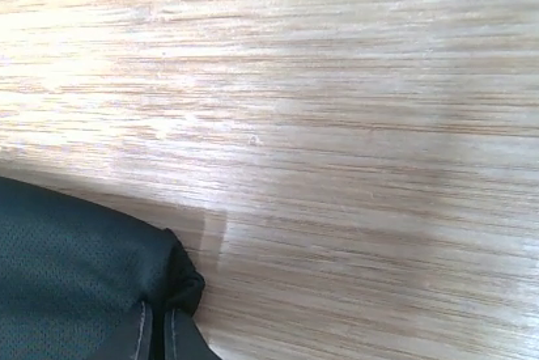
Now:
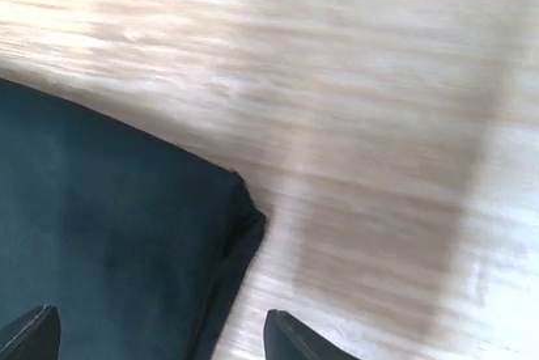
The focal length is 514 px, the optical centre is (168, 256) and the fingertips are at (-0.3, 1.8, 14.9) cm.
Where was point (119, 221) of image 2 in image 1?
[64, 294]
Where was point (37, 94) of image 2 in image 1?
out of view
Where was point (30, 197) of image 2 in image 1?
out of view
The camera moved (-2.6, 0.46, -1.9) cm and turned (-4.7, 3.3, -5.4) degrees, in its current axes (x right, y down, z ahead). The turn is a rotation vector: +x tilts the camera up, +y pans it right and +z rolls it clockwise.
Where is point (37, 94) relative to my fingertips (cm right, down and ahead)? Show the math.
In image 1: out of view, so can't triangulate
Depth by eye ≈ 17.7 cm
Right of the camera = (x − centre x) × depth / focal length = (37 − 168) × 17.7 / 514 = -4.5 cm
Down from the camera = (y − centre y) × depth / focal length = (94 − 256) × 17.7 / 514 = -5.6 cm
Offset = (right, down, depth) − fingertips = (-4.5, -5.6, 17.7) − (-0.3, 1.8, 14.9) = (-4.2, -7.4, 2.8) cm
If I closed now, would that point be between the fingertips? no
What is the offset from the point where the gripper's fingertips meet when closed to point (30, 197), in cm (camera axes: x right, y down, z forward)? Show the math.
In image 1: out of view, so can't triangulate
Depth by eye ≈ 18.1 cm
Right of the camera = (x − centre x) × depth / focal length = (30 − 168) × 18.1 / 514 = -4.9 cm
Down from the camera = (y − centre y) × depth / focal length = (197 − 256) × 18.1 / 514 = -2.1 cm
Offset = (right, down, depth) − fingertips = (-4.9, -2.1, 18.1) − (-0.3, 1.8, 14.9) = (-4.6, -3.9, 3.2) cm
If I closed now, would that point be between the fingertips? no
